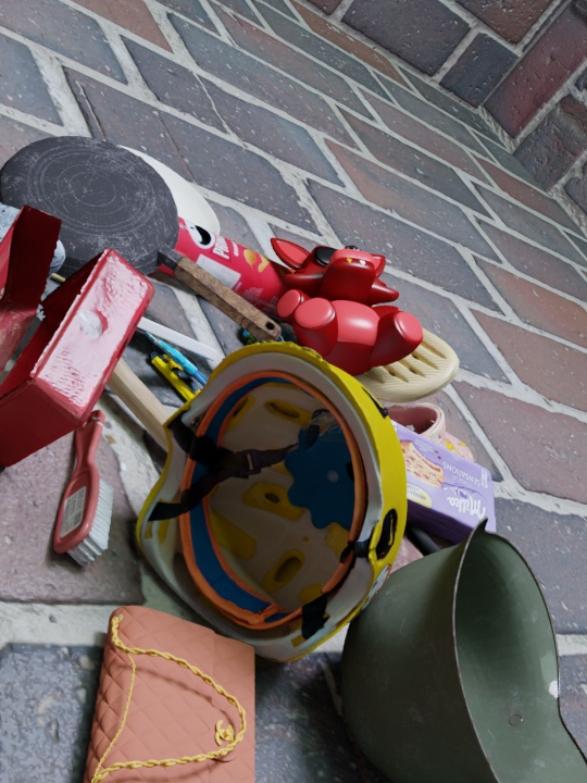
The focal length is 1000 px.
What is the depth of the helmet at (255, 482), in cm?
79.2
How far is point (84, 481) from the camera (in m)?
0.788
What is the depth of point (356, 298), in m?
1.117
